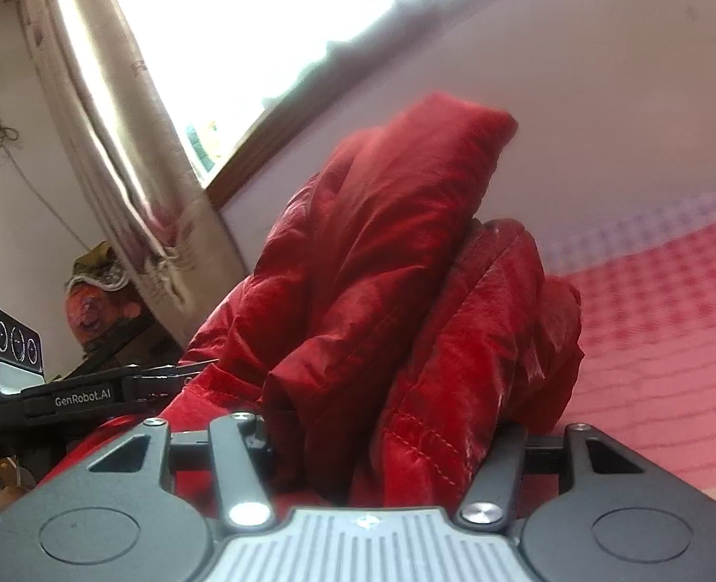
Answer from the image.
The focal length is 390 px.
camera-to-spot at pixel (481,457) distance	2.9 inches
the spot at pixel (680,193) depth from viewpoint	13.5 inches
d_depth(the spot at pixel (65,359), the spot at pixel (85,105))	27.5 inches
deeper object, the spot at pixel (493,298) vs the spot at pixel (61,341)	the spot at pixel (61,341)
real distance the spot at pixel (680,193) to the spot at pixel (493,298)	17.3 inches
